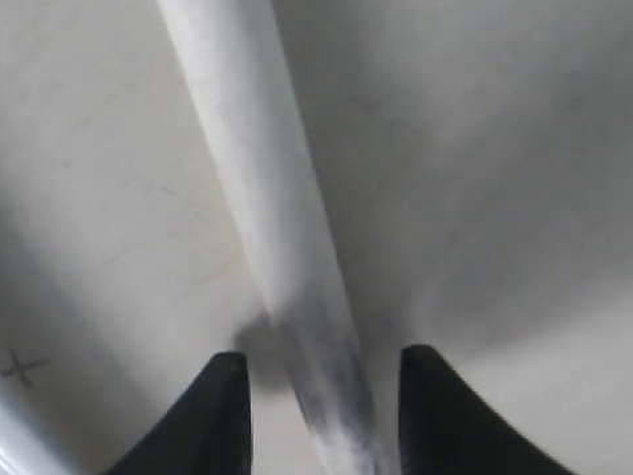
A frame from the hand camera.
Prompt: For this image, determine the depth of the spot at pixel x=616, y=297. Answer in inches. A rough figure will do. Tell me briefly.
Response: 5 in.

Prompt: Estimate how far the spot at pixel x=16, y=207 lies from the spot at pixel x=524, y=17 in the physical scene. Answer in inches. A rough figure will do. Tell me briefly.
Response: Best guess: 3 in.

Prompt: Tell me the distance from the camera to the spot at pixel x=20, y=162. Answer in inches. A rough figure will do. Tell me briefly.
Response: Somewhere near 4 in.

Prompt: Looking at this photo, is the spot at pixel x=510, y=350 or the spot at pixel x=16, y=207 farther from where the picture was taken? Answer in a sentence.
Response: The spot at pixel x=510, y=350 is the more distant one.

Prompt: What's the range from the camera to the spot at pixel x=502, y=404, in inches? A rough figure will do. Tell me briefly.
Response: Maybe 5 in.

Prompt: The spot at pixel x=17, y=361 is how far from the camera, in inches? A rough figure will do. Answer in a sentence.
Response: The spot at pixel x=17, y=361 sits about 4 in away.

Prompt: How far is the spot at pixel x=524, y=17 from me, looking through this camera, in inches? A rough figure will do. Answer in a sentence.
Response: I'd say 4 in.

